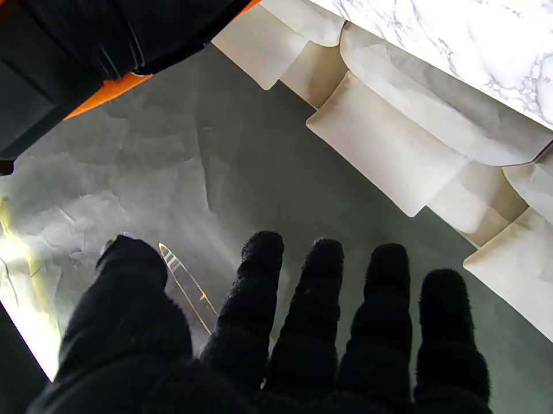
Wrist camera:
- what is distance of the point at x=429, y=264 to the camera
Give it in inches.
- I'd say 22.9 in.
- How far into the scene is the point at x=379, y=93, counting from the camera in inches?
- 25.4 in or so.
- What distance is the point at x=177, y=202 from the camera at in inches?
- 30.1 in.
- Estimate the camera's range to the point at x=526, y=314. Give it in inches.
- It's roughly 19.8 in from the lens.
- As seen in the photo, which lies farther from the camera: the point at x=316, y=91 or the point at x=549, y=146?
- The point at x=316, y=91 lies farther out.
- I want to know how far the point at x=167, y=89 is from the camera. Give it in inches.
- The point at x=167, y=89 sits about 31.9 in away.
